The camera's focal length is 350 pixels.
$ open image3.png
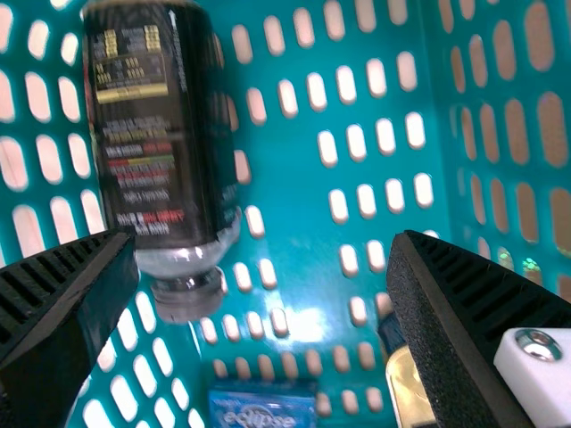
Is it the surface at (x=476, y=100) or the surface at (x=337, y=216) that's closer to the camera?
The surface at (x=476, y=100) is the nearer one.
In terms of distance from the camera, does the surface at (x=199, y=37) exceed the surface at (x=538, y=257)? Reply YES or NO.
YES
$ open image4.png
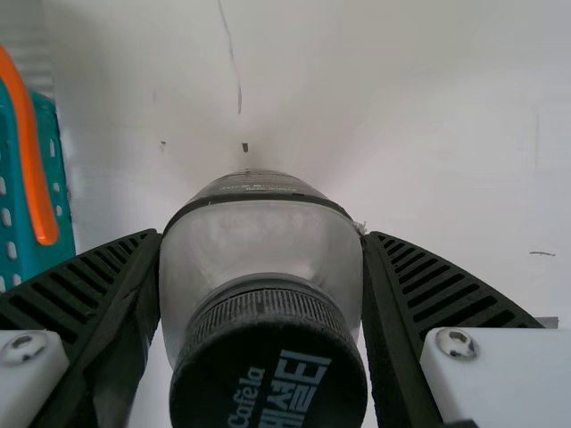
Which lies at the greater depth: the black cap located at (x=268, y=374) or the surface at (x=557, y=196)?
Farther: the surface at (x=557, y=196)
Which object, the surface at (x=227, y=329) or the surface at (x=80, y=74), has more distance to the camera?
My answer is the surface at (x=80, y=74).
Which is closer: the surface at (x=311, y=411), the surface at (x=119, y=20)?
I'd say the surface at (x=311, y=411).
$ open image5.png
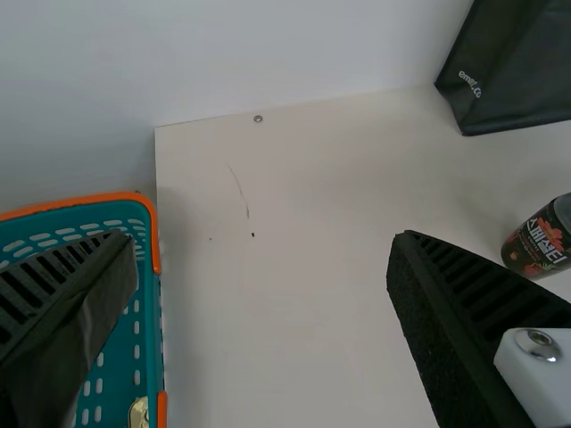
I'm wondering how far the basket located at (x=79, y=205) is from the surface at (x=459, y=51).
Somewhere around 596 mm.
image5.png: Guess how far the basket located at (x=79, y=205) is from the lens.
About 457 mm.
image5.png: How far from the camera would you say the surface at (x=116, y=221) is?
I'd say 489 mm.
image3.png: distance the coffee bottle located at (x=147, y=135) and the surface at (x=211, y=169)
They're about 34 mm apart.
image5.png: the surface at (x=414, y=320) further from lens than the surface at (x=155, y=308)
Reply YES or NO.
NO
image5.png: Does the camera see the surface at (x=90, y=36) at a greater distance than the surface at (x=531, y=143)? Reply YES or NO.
NO
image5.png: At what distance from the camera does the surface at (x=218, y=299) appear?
436 mm or so.
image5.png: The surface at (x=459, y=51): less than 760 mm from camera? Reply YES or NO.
YES
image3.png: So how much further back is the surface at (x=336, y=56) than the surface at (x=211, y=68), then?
About 31 mm.
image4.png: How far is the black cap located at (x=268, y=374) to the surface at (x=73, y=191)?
I get 229 mm.
